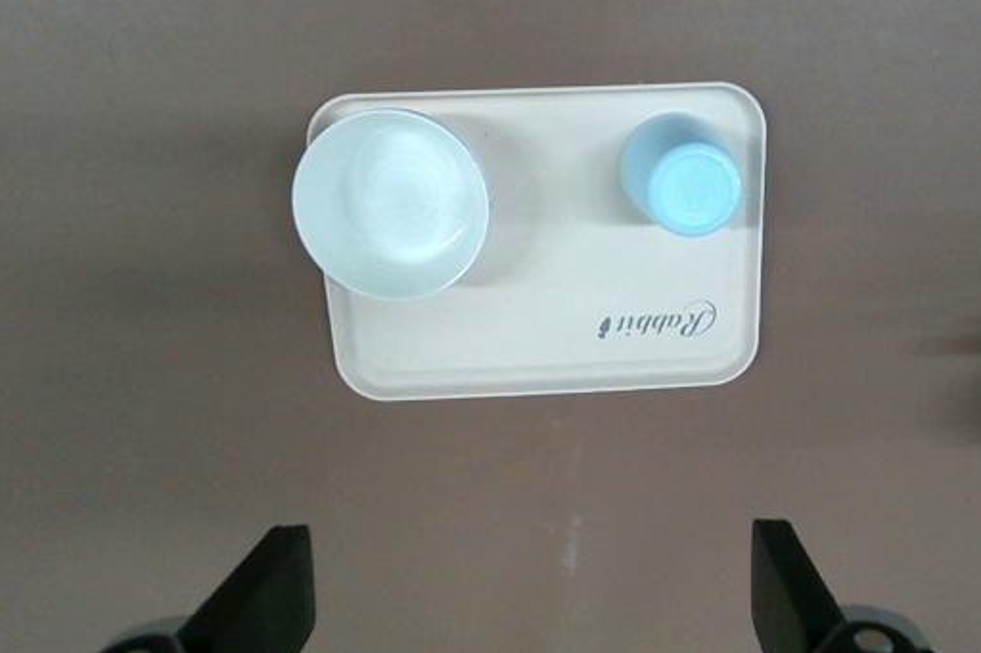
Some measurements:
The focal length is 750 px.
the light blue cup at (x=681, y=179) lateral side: right
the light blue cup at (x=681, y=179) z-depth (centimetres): 40.8
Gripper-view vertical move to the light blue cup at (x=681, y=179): up
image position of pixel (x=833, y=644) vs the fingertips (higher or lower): lower
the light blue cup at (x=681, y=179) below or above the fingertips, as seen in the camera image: above
